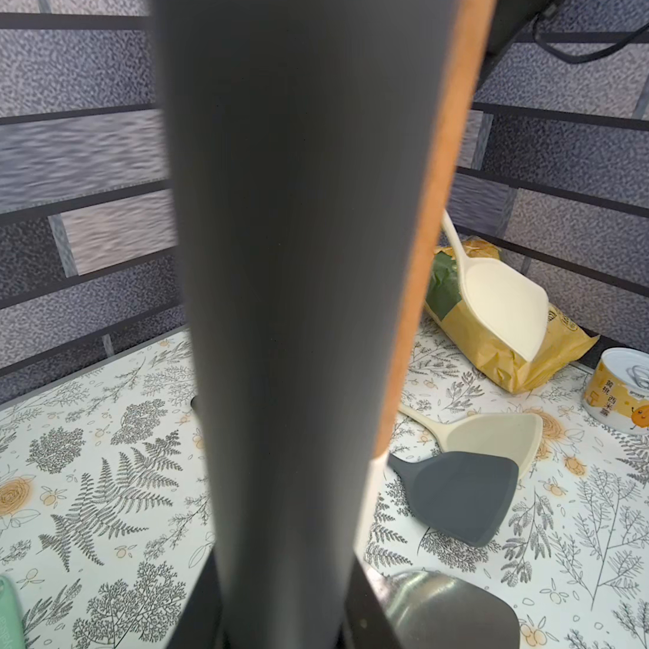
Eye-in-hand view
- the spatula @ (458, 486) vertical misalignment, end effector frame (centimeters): down: 21.9
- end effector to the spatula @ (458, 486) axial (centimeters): 20.5
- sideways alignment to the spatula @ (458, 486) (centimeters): right: 17.5
